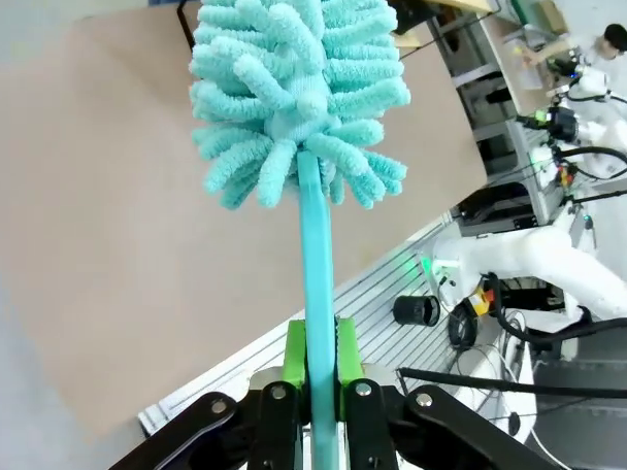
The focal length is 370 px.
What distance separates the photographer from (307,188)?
119 millimetres

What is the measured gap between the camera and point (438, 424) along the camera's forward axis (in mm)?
89

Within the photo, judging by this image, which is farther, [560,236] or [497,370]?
[497,370]

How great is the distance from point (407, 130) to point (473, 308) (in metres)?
0.643

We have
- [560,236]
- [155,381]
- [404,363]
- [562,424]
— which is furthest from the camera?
[562,424]

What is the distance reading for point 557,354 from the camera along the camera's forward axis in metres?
3.048

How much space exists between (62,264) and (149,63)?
34.0 centimetres

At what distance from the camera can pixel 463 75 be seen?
1.977 metres

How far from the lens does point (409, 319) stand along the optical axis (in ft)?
3.143

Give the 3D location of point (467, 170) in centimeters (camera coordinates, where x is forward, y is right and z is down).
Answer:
(102.7, 45.3, -19.1)

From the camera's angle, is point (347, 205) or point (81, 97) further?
point (347, 205)

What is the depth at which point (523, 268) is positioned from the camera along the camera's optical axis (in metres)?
0.842

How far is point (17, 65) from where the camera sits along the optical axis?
0.390 meters

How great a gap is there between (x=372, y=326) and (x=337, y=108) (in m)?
0.874

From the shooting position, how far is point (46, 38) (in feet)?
1.370

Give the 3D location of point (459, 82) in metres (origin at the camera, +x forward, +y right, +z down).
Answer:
(2.035, 0.888, -0.928)

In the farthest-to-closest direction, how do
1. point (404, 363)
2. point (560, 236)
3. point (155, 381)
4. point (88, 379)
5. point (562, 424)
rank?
point (562, 424)
point (404, 363)
point (560, 236)
point (155, 381)
point (88, 379)

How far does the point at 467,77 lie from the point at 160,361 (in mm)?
2152

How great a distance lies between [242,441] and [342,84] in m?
0.120

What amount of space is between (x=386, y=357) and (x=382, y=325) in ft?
0.296

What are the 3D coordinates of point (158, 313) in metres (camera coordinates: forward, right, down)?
(0.502, -0.225, 0.113)

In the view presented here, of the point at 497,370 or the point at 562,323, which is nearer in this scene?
the point at 497,370

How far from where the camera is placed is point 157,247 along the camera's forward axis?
512mm
